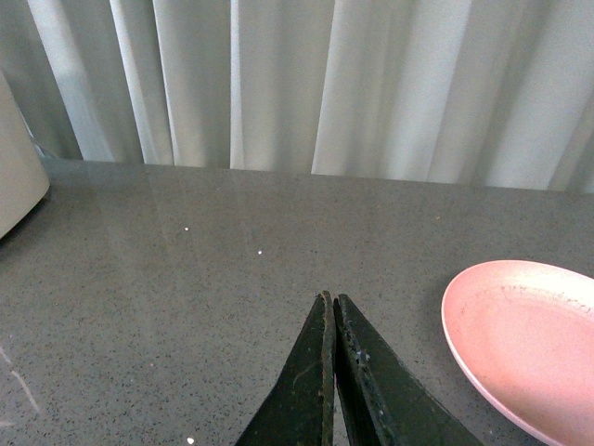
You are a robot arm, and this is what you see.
By what amount is the point at (334,91) deeper than the point at (537,430)? In cm, please. Just the number. -> 32.3
distance camera the point at (143,395)
In cm, please. Just the number. -> 32.1
Identify the one closer to the camera: the point at (558,188) or the point at (246,402). -> point at (246,402)
Depth to the point at (382,98), please. In cm, please. Just the number. -> 61.5
How much distance separates the camera from the point at (561,298)? In cm, please. Just the number. -> 41.1
